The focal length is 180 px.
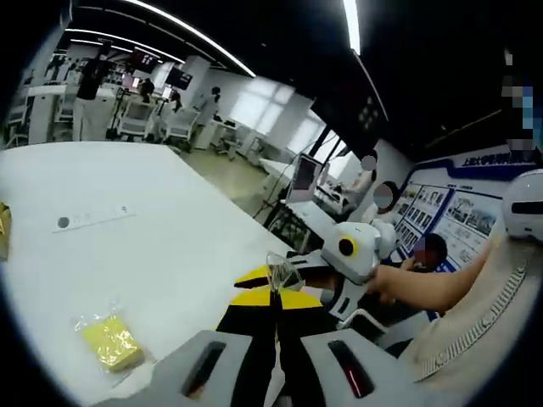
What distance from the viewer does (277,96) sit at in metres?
4.64

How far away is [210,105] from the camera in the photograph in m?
3.02

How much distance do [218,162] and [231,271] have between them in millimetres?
3754

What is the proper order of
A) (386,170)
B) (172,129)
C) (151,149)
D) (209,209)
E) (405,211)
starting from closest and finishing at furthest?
(209,209) → (151,149) → (172,129) → (405,211) → (386,170)

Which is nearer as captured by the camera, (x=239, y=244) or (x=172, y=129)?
(x=239, y=244)

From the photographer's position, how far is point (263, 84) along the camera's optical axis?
4686 millimetres

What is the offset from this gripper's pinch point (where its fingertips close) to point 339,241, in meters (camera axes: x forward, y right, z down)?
(0.080, 0.081, -0.005)

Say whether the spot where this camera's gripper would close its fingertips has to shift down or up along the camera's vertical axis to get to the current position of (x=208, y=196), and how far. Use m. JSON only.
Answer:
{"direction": "up", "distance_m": 0.083}

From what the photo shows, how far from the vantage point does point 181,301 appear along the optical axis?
0.30 meters

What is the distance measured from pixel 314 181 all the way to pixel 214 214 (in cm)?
62.6

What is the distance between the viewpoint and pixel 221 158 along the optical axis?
4.25 metres

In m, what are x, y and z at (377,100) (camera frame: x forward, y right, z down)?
(0.714, 0.541, -0.542)

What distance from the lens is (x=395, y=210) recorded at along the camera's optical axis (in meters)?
3.30

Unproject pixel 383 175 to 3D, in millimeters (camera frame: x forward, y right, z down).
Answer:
(3906, 2753, -723)

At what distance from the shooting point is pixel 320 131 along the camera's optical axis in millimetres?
4461

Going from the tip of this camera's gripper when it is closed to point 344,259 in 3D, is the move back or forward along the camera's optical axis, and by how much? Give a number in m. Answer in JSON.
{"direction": "forward", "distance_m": 0.074}

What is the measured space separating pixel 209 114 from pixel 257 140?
1.81 meters

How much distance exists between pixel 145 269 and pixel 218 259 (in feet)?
0.69

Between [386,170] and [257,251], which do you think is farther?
[386,170]

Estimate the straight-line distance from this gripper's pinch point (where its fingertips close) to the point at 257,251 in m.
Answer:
0.48

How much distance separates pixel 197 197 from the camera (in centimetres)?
68.1

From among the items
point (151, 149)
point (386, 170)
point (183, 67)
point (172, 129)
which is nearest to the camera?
point (151, 149)

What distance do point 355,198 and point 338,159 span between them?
2485mm

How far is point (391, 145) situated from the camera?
12.251 ft

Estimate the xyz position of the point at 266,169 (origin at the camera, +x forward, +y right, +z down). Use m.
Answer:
(2.164, -0.099, -0.421)

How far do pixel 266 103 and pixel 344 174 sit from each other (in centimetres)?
304.7

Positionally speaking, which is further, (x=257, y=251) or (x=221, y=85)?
(x=221, y=85)
